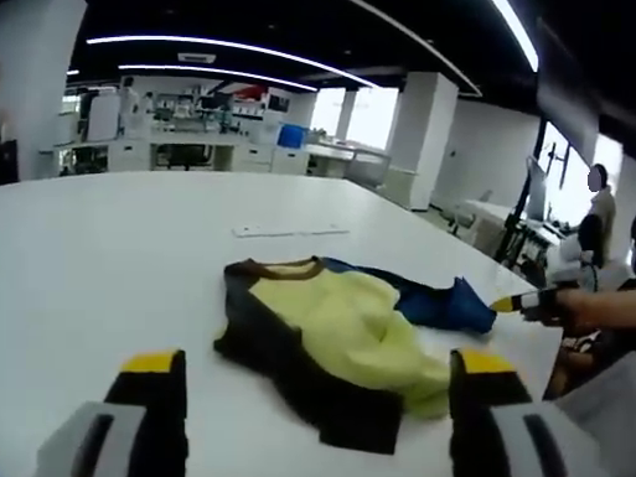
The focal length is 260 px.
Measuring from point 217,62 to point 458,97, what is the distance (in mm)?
5844

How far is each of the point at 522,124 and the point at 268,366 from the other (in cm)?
562.3

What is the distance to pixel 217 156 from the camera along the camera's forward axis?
8.793 feet

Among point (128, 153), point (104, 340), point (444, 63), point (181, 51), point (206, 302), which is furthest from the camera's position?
point (181, 51)

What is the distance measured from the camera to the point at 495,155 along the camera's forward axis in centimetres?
407.0

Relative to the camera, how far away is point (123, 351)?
20.7cm

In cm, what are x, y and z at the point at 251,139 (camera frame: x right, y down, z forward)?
(-69.6, -103.8, 253.4)

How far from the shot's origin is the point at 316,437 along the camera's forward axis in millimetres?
186

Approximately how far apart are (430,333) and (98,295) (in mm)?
489

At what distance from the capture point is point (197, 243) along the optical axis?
45.5 cm

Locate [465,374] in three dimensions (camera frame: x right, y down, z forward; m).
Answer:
(0.061, 0.056, 0.084)

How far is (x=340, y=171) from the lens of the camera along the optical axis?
10.920 ft

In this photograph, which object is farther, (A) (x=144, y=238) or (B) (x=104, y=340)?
(A) (x=144, y=238)

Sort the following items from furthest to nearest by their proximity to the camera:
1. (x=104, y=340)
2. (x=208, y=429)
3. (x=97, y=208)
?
1. (x=97, y=208)
2. (x=104, y=340)
3. (x=208, y=429)

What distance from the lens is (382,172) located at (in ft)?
9.35

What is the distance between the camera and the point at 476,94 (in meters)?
4.07

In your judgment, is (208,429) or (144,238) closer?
(208,429)

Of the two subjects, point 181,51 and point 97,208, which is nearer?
point 97,208

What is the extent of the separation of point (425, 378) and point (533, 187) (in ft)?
3.00

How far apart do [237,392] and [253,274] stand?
204 millimetres

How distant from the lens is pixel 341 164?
3.30 metres

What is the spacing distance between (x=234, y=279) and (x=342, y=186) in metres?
0.89

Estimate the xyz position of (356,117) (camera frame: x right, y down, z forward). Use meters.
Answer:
(0.976, -3.079, 6.080)
